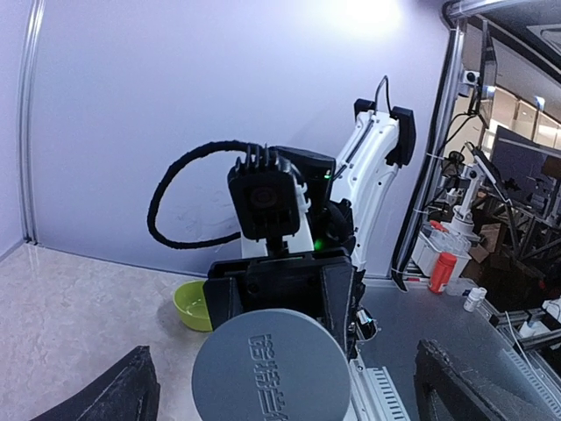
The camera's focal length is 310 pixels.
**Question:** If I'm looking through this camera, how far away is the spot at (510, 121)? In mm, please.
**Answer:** About 3432 millimeters

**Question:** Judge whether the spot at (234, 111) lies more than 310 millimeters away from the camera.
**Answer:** Yes

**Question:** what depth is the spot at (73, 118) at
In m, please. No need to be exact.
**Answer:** About 0.59 meters

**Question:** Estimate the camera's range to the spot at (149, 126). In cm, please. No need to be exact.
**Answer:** About 63 centimeters

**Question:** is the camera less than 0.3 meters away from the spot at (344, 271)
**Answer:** Yes

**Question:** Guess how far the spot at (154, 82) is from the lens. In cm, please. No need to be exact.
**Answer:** About 59 centimeters

